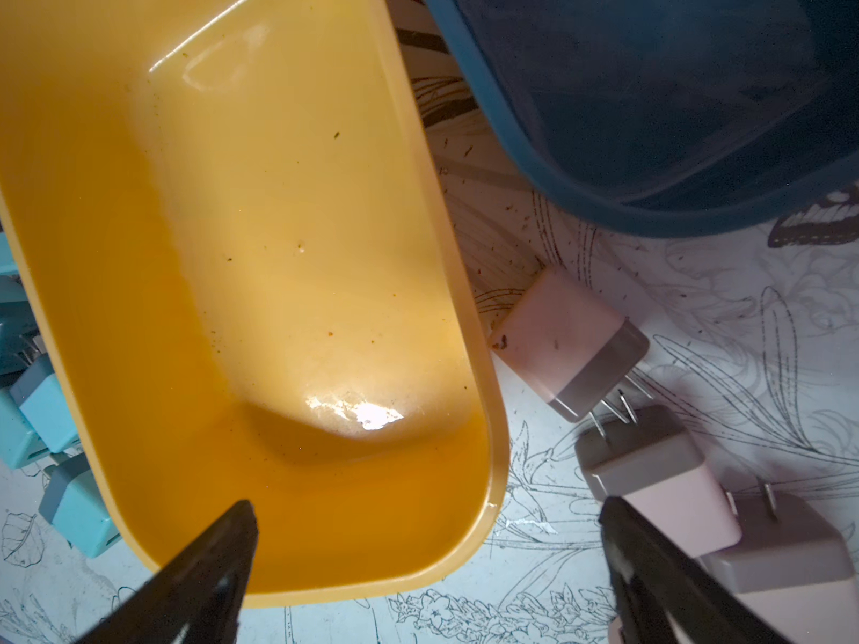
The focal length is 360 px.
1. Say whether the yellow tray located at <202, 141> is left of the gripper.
yes
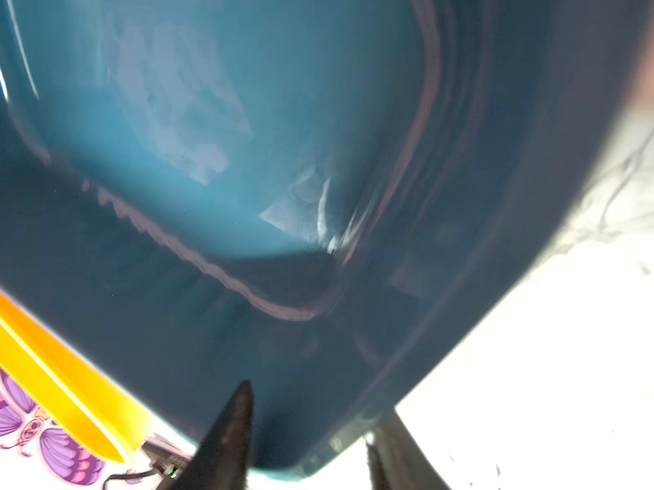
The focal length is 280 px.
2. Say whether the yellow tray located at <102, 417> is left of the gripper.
yes
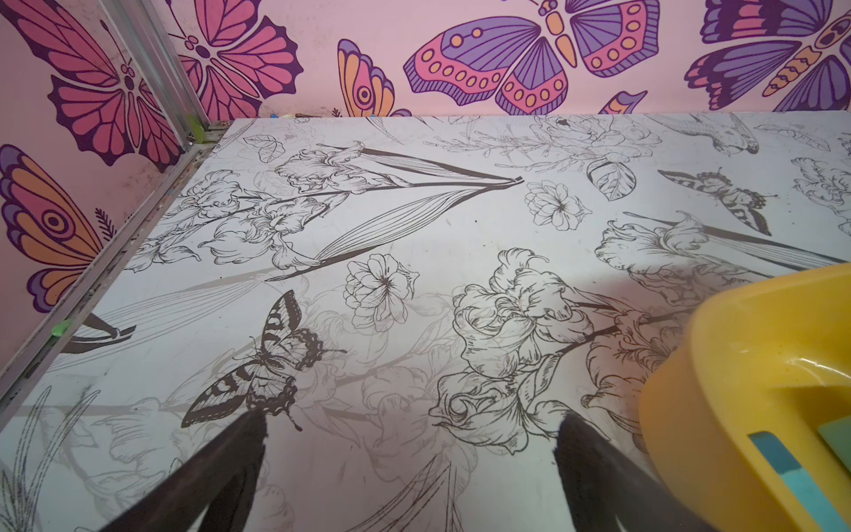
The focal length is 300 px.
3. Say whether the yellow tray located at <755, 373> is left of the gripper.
no
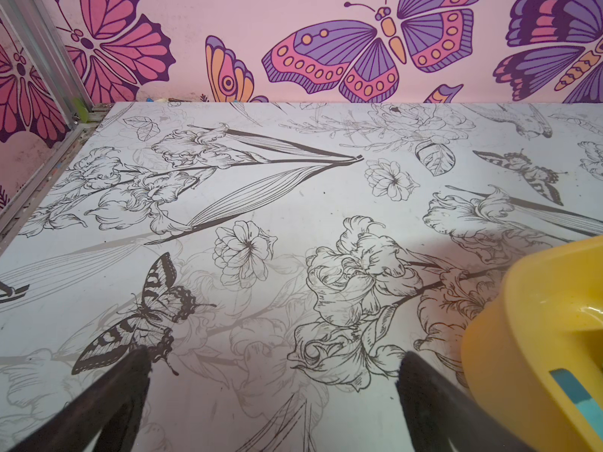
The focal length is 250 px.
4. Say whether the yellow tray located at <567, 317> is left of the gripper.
no
